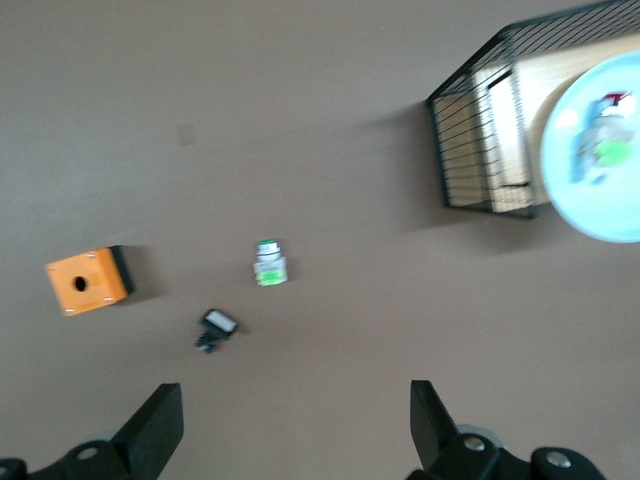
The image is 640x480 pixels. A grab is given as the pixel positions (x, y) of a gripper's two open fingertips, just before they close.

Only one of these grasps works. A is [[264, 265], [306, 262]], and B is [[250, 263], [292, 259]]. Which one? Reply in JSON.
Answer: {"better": "B", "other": "finger_hits_object"}

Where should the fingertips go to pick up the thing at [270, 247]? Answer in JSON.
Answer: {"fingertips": [[251, 262], [291, 259]]}

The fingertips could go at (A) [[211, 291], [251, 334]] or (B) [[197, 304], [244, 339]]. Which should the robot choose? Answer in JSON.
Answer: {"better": "B", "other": "slips"}

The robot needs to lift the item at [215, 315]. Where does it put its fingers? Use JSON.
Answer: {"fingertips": [[203, 314], [239, 329]]}

